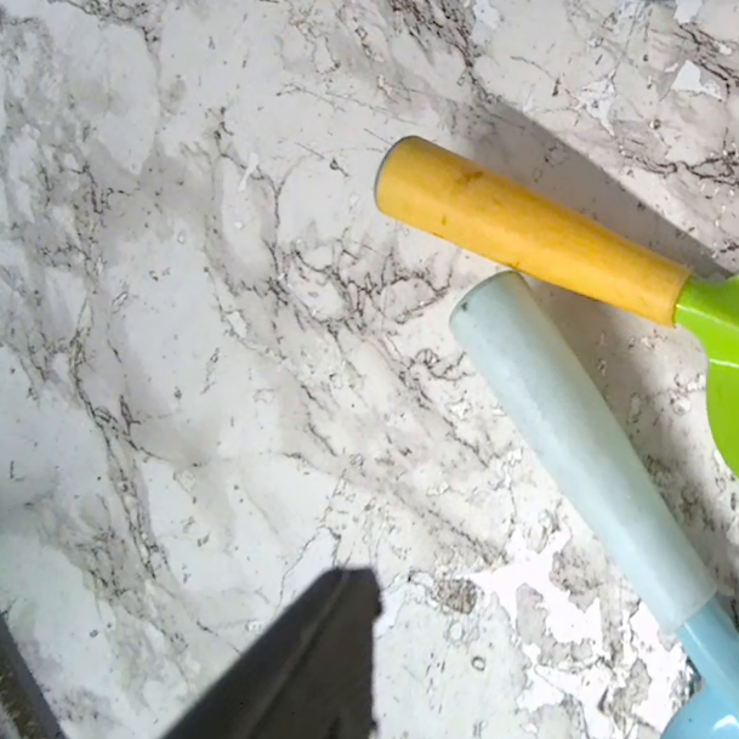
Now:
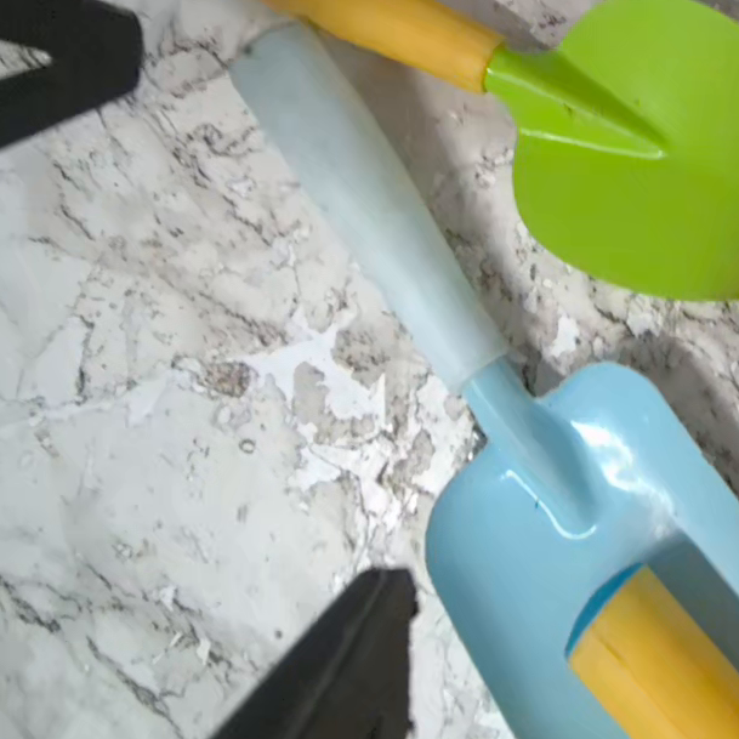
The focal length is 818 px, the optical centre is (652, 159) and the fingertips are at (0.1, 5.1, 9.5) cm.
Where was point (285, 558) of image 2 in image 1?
out of view
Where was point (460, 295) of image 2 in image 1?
[668, 537]
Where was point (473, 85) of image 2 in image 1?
[665, 319]
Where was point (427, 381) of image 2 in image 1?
[639, 609]
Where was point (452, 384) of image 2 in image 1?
[665, 623]
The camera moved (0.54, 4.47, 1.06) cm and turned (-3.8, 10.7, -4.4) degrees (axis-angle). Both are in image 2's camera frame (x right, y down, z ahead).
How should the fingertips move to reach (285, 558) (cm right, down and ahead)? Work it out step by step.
Same point in image 1: out of view, so can't triangulate
Estimated depth ≈ 22.4 cm
Right of the camera ≈ -10.1 cm
Down from the camera ≈ 10.2 cm
Offset = (right, down, depth) - fingertips = (-10.1, 10.2, 22.4) - (0.1, 5.1, 9.5) = (-10.2, 5.1, 12.9) cm
Would closing now pinch that exact spot? no
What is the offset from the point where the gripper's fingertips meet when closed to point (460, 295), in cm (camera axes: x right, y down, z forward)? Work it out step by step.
Same point in image 1: (668, 537)
Lens distortion: small, but non-square pixels can throw off triangulation
Estimated depth ≈ 20.8 cm
Right of the camera ≈ -4.9 cm
Down from the camera ≈ 3.2 cm
Offset = (right, down, depth) - fingertips = (-4.9, 3.2, 20.8) - (0.1, 5.1, 9.5) = (-5.0, -1.9, 11.3) cm
Would closing now pinch that exact spot? no
